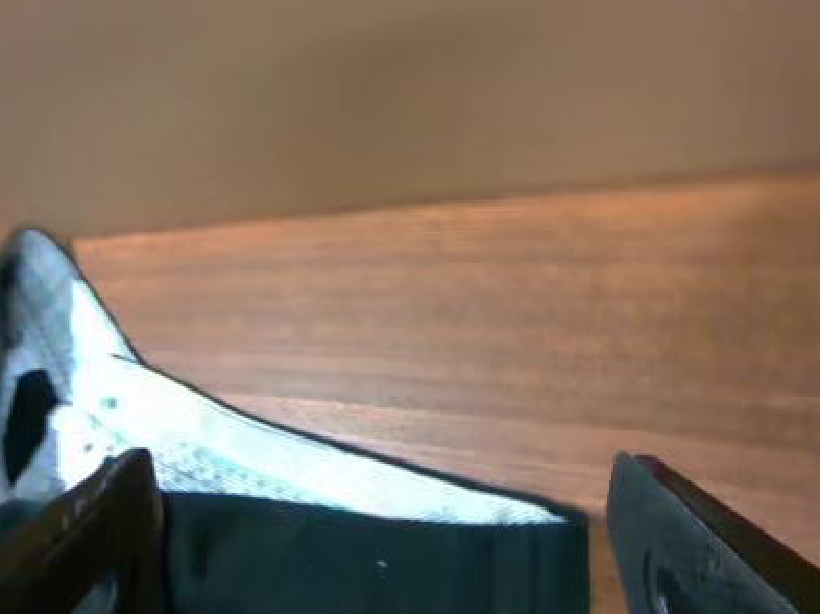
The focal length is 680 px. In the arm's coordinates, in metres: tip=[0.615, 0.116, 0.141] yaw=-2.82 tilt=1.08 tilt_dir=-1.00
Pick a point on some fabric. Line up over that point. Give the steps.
Fabric: at (311, 527)
Spot straight below the gripper: (599, 598)
Gap right in the image ≈ -0.104 m
Gap up in the image ≈ 0.027 m
Image right, in the arm's axes = (cos(yaw), sin(yaw)) = (cos(-2.82), sin(-2.82)) = (-0.949, -0.316)
Image up, in the arm's axes = (-sin(yaw), cos(yaw)) = (0.316, -0.949)
Move = gap right * image right + gap up * image up = -0.104 * (-0.949, -0.316) + 0.027 * (0.316, -0.949) = (0.107, 0.007) m
New position = tip + move = (0.615, 0.116) + (0.107, 0.007) = (0.722, 0.123) m
Length of the move = sqrt(0.107^2 + 0.007^2) = 0.107 m
Lined up before the move (within 0.02 m)? 0.107 >= 0.02, so no
